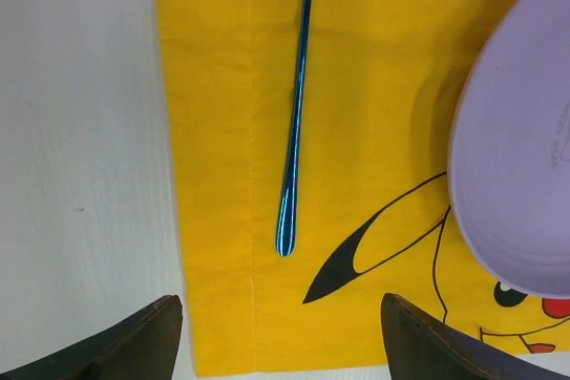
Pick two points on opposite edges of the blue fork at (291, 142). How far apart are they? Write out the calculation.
Physical size ≈ 12.3 cm
Edges: (284, 256), (299, 29)
Size in the image = √((299 − 284)² + (256 − 29)²) = 227 px
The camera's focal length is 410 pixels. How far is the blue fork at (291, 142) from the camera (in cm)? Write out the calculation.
Distance from the camera = focal length × physical size ÷ size in the image = 410 × 12.3 ÷ 227 = 22.2 cm
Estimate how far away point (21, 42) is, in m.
0.190
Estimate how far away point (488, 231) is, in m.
0.246
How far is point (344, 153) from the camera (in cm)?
22.9
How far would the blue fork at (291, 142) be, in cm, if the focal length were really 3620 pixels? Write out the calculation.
Distance from the camera = focal length × physical size ÷ size in the image = 3620 × 12.3 ÷ 227 = 196.1 cm
